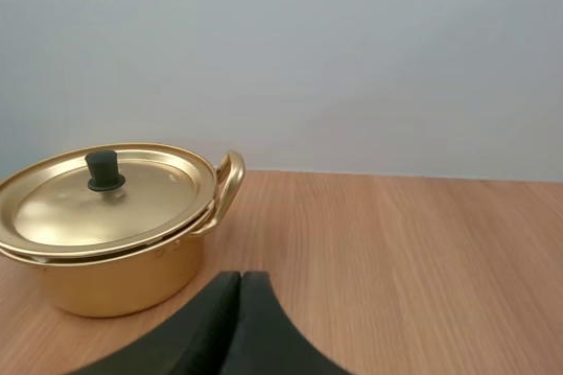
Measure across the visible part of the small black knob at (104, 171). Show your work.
Actual size: about 2.9 cm
Opposite edges: (102, 151), (107, 190)
Size in pixels = sqrt((107 - 102)^2 + (190 - 151)^2) = 39 px
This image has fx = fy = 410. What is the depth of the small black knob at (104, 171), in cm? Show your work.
Depth = focal length * actual size / size in pixels = 410 * 2.9 / 39 = 30.5 cm
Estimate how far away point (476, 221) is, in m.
0.402
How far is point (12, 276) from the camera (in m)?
0.334
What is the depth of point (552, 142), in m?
0.462
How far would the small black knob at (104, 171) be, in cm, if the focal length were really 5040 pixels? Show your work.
Depth = focal length * actual size / size in pixels = 5040 * 2.9 / 39 = 374.8 cm
